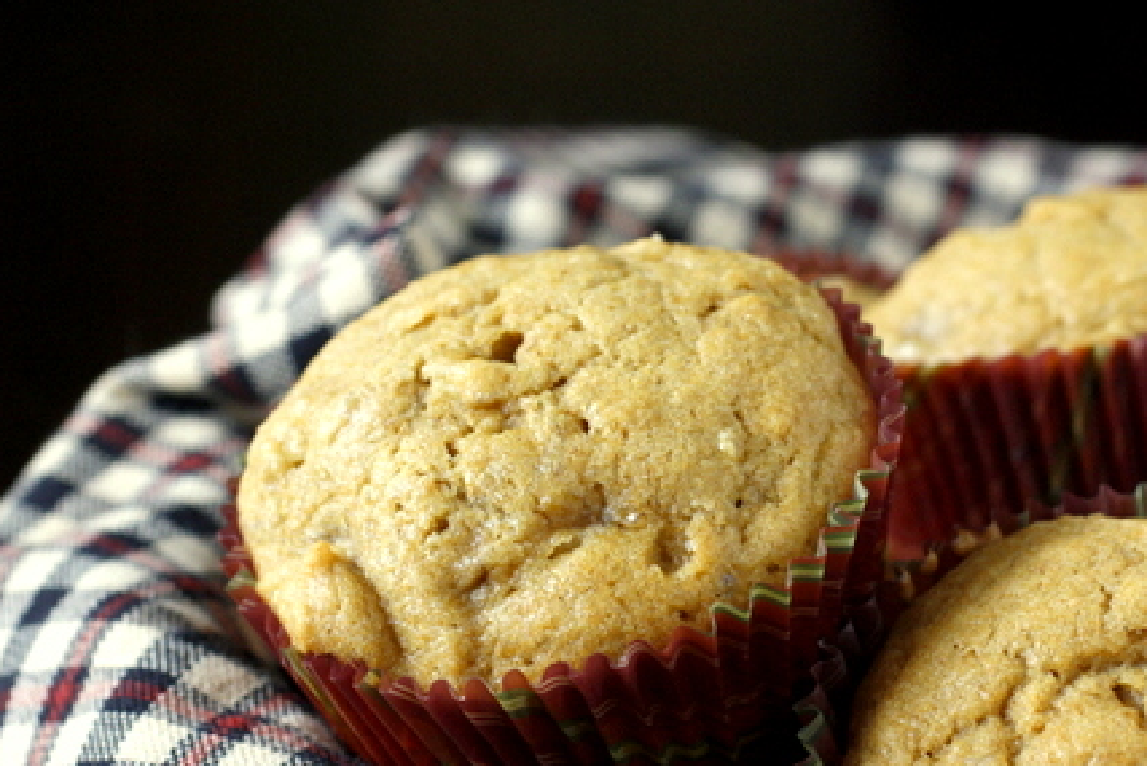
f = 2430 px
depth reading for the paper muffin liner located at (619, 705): 252 millimetres
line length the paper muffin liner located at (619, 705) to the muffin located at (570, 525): 19 millimetres
